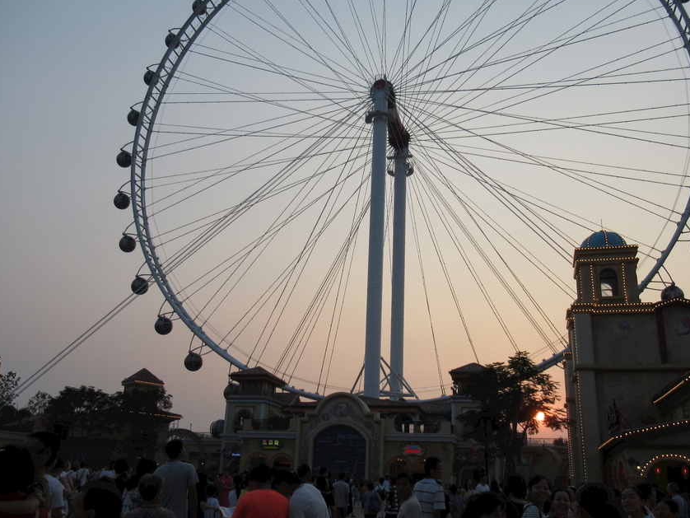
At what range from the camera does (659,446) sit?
2263cm

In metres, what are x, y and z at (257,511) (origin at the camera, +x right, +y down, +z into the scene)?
(-0.85, 2.45, 6.36)

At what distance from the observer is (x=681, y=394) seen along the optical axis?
2447 cm

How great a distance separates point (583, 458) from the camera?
92.8 feet

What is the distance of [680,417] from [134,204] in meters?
26.8

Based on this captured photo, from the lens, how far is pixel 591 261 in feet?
103

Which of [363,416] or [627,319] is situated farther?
[363,416]

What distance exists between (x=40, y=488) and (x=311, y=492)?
2.62 m

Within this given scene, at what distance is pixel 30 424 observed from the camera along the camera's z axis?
53.0 m

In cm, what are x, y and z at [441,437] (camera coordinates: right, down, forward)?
(616, 1137, 4148)

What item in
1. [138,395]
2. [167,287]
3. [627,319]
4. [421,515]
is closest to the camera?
[421,515]

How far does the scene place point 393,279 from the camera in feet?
131

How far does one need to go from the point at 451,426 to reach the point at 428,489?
122 feet

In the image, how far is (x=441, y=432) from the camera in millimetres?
41798

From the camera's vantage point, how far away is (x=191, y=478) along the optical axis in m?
7.69

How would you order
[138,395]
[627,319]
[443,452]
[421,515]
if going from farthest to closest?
[138,395] > [443,452] > [627,319] > [421,515]

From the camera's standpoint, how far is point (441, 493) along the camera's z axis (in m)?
8.15

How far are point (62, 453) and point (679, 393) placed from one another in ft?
128

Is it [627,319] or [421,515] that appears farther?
[627,319]

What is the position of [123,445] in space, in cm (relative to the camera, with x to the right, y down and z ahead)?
(-1633, 1372, 4876)

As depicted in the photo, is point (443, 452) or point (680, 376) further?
point (443, 452)

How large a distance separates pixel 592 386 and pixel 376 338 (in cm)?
1140

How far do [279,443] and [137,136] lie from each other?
69.9 feet
